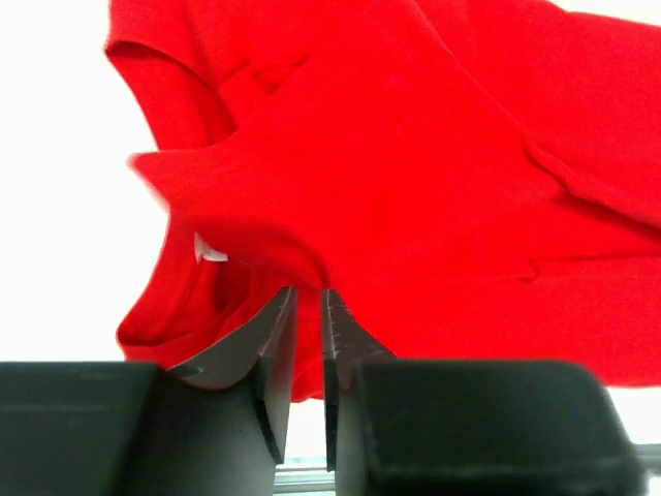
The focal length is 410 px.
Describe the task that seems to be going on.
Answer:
The gripper seems to be picking up or folding a piece of red fabric.
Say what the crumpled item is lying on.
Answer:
The red cloth is lying on a white surface.
If you want to line up with the spot @ column 210, row 250, is it a left or a right move?
Answer:
left
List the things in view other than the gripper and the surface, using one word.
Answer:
Cloth
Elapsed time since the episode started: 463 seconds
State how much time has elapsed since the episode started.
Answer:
463 seconds
